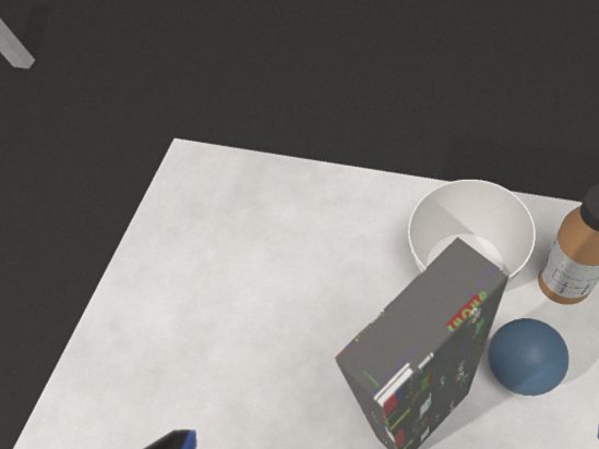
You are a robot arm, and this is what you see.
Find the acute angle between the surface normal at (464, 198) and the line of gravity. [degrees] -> 80 deg
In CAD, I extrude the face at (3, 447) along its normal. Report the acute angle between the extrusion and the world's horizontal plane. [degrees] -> 90 deg
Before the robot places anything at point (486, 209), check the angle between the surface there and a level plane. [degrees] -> 78 deg
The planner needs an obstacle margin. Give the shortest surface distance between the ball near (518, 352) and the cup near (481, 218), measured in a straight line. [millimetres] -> 25 millimeters
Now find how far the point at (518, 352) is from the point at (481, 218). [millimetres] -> 131 millimeters
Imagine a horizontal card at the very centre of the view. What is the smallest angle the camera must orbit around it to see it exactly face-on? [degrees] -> 33 deg
